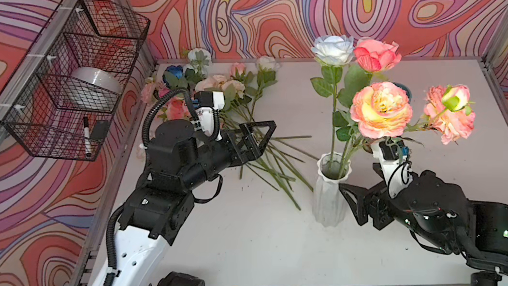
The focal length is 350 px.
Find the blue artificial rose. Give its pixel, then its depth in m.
(177, 70), 1.081 m
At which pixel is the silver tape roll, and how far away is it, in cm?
(95, 78), 74.4 cm
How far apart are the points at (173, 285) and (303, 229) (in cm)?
33.5
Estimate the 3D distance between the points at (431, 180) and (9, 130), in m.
0.713
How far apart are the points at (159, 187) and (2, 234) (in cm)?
36.1
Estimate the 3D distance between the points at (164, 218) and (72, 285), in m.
0.547
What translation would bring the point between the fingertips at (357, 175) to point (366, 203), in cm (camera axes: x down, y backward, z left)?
2.5, 9.4, 0.1
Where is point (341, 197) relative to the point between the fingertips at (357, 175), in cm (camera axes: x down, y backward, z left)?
6.2, -7.4, 2.3
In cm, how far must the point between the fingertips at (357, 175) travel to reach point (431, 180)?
20.1
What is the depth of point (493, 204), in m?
0.495
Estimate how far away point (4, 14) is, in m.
0.660
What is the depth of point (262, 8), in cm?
112.8
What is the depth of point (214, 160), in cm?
60.3
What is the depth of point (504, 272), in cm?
46.2
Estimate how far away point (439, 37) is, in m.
1.241
